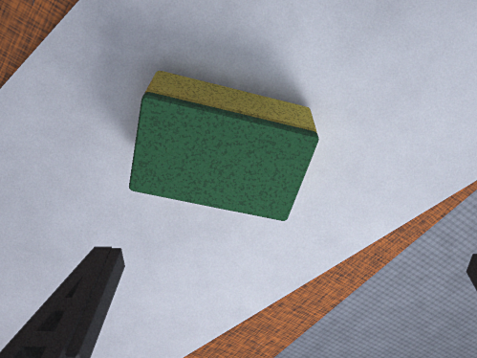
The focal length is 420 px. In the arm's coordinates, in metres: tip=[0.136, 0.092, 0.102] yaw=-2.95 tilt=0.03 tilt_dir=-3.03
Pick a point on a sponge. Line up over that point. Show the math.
Sponge: pixel (221, 146)
Going straight down, the gripper lands at: (270, 59)
Error right in the image ≈ -0.027 m
Error up in the image ≈ -0.034 m
Image right, in the arm's axes = (cos(yaw), sin(yaw)) = (cos(-2.95), sin(-2.95)) = (-0.982, -0.190)
Image up, in the arm's axes = (-sin(yaw), cos(yaw)) = (0.190, -0.982)
Move = error right × image right + error up × image up = -0.027 × (-0.982, -0.190) + (-0.034) × (0.190, -0.982) = (0.020, 0.039) m
Goal = tip + move = (0.136, 0.092) + (0.020, 0.039) = (0.156, 0.131) m
Distance to move = √(0.020² + 0.039²) = 0.044 m
Lined up before moving (within 0.02 m)? 0.044 ≥ 0.02, so no
